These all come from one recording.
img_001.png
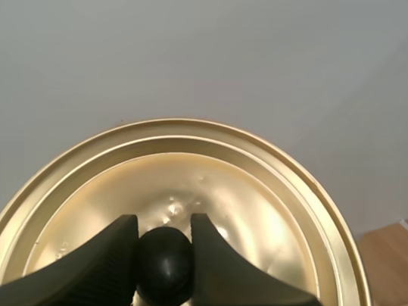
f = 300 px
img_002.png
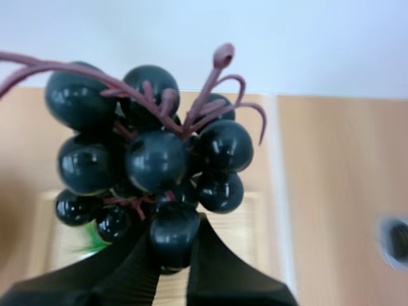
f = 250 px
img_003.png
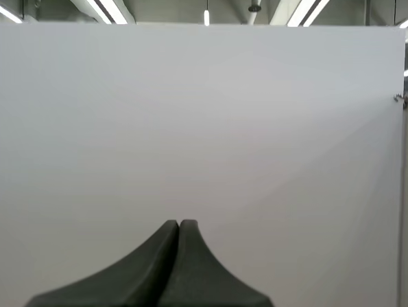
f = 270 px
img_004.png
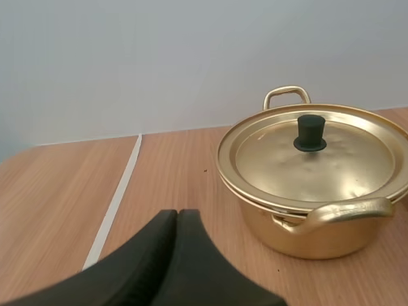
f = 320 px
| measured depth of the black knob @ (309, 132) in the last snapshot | 25.9 cm. |
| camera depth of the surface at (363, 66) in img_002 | 30.6 cm. |
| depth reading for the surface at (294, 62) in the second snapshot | 29.9 cm. |
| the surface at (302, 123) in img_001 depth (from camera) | 40.5 cm. |
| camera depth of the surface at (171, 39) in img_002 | 26.4 cm. |
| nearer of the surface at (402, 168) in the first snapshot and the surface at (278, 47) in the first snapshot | The surface at (278, 47) in the first snapshot. |
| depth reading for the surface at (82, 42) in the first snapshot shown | 28.9 cm. |
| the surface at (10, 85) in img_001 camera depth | 29.2 cm. |
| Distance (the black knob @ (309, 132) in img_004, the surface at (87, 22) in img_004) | 33.4 cm. |
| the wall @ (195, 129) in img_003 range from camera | 59.7 cm. |
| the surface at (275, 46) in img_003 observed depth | 60.1 cm. |
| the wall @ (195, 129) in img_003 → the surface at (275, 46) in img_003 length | 26.1 cm. |
